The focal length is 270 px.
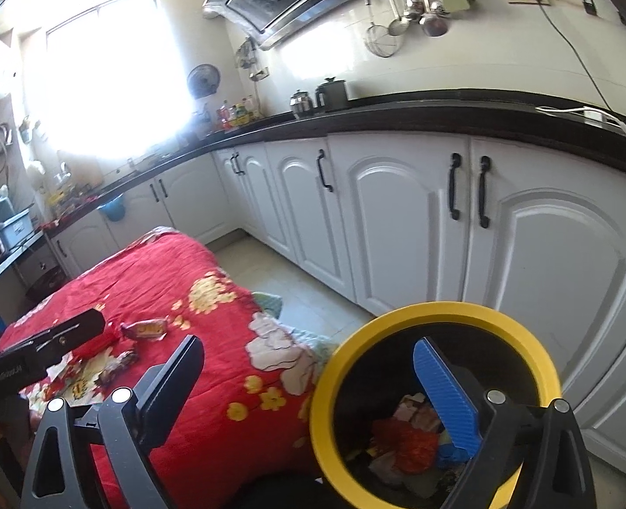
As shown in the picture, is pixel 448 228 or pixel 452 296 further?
pixel 452 296

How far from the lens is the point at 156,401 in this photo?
0.066 metres

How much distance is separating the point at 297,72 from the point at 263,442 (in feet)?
5.780

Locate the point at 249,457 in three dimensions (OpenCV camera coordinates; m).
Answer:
(-0.059, 0.190, 0.195)

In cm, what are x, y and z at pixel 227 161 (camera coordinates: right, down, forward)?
(-49.7, -54.6, 145.1)

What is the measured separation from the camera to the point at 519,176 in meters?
0.310

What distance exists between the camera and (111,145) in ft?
5.171

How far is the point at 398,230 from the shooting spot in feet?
2.022

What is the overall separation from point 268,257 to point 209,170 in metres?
0.717

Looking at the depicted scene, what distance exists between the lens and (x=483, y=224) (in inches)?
15.91

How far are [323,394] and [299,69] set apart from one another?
1.684 metres

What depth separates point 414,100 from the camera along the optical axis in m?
0.921

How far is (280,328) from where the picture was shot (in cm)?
29.6

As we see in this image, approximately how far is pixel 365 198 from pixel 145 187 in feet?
4.727

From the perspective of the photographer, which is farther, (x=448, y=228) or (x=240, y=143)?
(x=240, y=143)

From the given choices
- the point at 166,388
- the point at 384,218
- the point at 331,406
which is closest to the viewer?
the point at 166,388

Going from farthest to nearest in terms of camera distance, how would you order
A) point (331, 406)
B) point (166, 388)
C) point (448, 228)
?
point (448, 228), point (331, 406), point (166, 388)

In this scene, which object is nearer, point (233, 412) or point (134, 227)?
point (233, 412)

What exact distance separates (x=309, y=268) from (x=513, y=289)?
86.7cm

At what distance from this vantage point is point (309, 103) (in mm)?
1152

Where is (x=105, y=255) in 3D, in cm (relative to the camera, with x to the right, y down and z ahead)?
(-134.3, -0.9, 135.8)

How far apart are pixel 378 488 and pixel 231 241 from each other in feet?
5.837

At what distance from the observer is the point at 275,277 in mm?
1379
